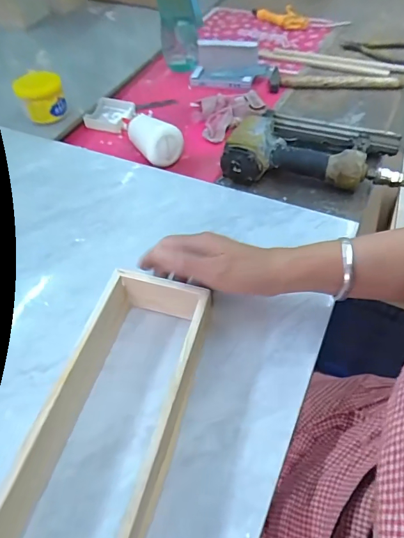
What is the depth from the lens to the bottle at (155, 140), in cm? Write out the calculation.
Edge pixels: (134, 116), (178, 160)
True size parallel to the image plane ≈ 9.9 cm
Size in the image = √((178 − 134)² + (160 − 116)²) = 62 px
Focal length ≈ 380 px
Distance from the camera = focal length × true size / size in the image = 380 × 9.9 / 62 = 60.7 cm
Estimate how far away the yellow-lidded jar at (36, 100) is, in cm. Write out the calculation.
Edge pixels: (13, 90), (63, 90)
True size parallel to the image plane ≈ 8.9 cm
Size in the image = 63 − 13 = 50 px
Distance from the camera = focal length × true size / size in the image = 380 × 8.9 / 50 = 67.6 cm
